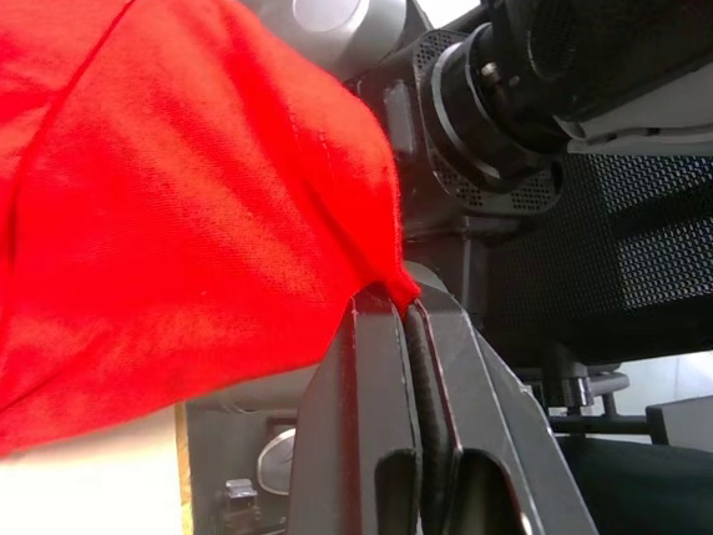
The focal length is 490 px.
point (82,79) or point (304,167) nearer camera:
point (304,167)
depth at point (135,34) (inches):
4.8
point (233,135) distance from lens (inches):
4.4
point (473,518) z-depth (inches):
2.5
